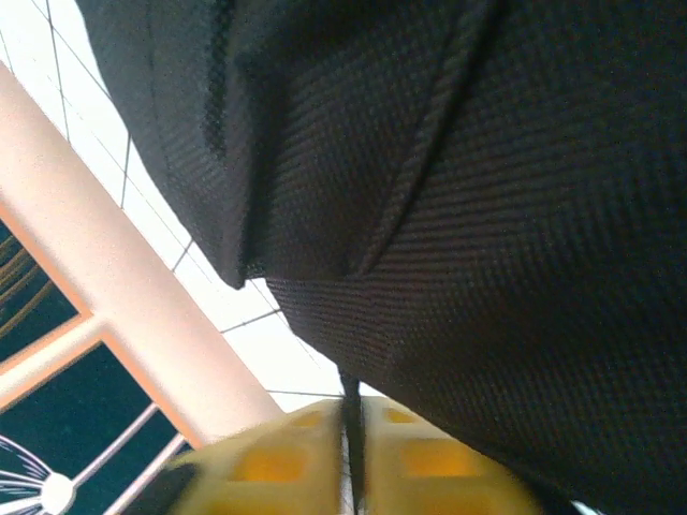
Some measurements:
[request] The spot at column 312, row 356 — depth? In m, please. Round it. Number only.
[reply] 0.38
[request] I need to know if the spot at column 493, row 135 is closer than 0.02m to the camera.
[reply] Nope
